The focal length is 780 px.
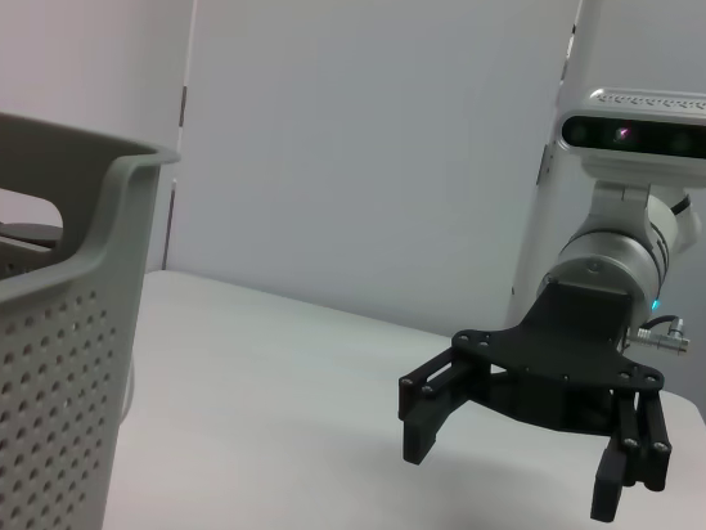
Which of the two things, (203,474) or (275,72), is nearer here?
(203,474)

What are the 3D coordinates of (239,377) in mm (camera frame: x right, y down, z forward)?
(-91, 90, 629)

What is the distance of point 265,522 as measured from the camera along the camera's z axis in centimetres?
43.2

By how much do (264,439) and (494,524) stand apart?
161mm

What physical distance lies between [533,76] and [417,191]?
168mm

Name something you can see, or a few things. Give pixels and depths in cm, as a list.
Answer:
- storage bin [40,381]: 28.0 cm

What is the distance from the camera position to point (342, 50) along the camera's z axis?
836 mm

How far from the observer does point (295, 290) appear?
2.958 feet

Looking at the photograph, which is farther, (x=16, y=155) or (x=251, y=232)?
(x=251, y=232)

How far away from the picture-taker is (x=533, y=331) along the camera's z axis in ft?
1.35

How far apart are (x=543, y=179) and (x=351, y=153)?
0.21 m

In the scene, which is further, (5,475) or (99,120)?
(99,120)

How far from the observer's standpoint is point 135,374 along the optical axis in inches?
23.58

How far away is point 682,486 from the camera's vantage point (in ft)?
1.88

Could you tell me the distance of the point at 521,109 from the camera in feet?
2.68

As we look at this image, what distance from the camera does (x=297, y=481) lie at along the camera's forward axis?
1.580 feet

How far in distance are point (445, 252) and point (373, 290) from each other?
0.09 meters

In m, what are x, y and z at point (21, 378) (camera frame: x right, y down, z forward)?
(-0.111, 0.038, 0.267)
